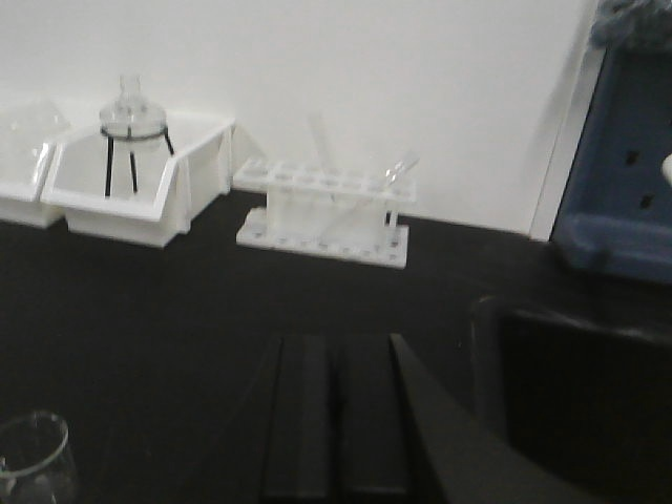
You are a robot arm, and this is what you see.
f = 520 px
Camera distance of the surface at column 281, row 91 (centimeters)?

The camera is 73.1 centimeters from the surface at column 281, row 91.

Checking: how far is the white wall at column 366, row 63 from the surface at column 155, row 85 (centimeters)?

About 31.6 centimeters.

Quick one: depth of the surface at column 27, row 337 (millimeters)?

Somewhere near 490 millimeters.

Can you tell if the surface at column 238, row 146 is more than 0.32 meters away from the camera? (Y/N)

Y

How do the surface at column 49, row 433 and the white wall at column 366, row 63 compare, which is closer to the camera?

The surface at column 49, row 433 sits closer.

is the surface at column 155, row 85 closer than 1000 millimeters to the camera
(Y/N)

Y

